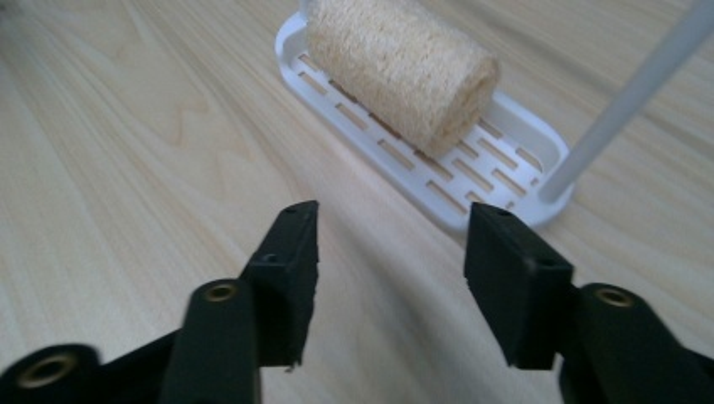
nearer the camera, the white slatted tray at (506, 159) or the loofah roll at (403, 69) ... The loofah roll.
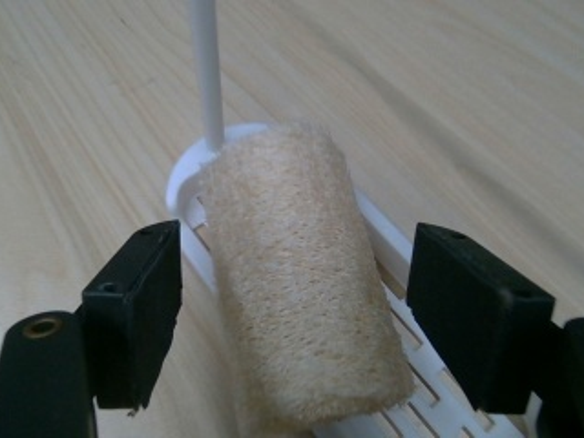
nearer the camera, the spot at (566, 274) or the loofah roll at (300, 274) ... The loofah roll at (300, 274).
